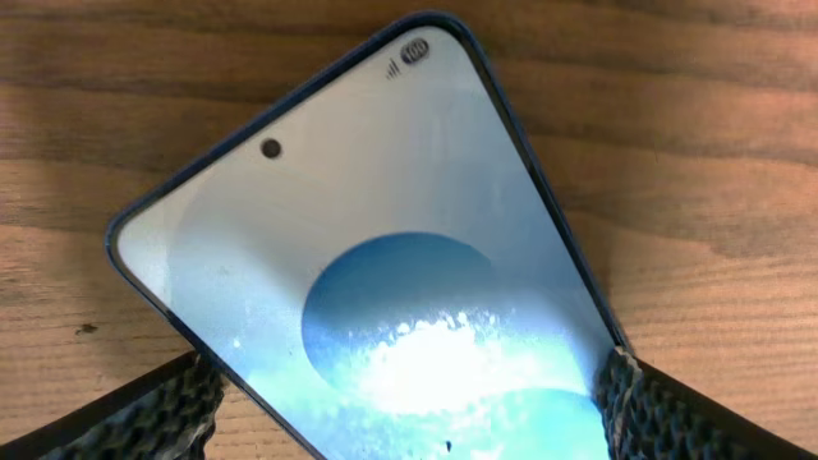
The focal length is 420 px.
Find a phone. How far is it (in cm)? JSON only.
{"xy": [353, 254], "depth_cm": 7.9}
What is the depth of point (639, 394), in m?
0.085
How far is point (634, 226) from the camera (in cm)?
9.0
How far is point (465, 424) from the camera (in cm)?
9.7
